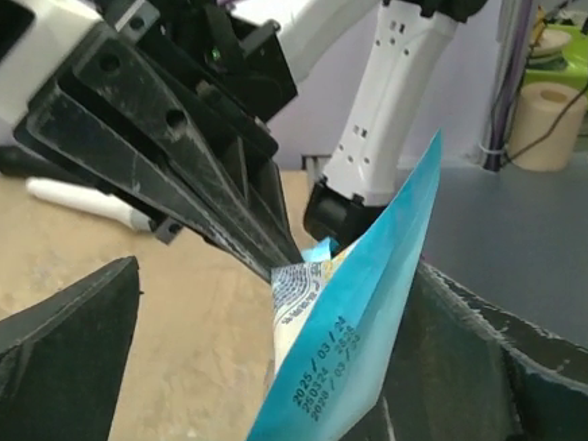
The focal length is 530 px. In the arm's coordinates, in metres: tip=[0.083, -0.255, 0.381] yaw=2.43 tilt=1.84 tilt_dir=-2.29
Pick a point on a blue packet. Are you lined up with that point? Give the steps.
Blue packet: pixel (339, 308)
Going straight down, the gripper lands at: (271, 297)
Error right in the picture ~ 0.017 m
Error up in the picture ~ -0.035 m
Picture right, in the arm's axes = (cos(yaw), sin(yaw)) = (cos(2.43), sin(2.43)) = (-0.757, 0.653)
Picture up, in the arm's axes = (-sin(yaw), cos(yaw)) = (-0.653, -0.757)
Move = error right * picture right + error up * picture up = 0.017 * (-0.757, 0.653) + (-0.035) * (-0.653, -0.757) = (0.010, 0.038) m
Target = tip + move = (0.083, -0.255) + (0.010, 0.038) = (0.093, -0.217) m
Distance to move = sqrt(0.010**2 + 0.038**2) = 0.039 m
Lined up (within 0.02 m)? 0.039 >= 0.02, so no
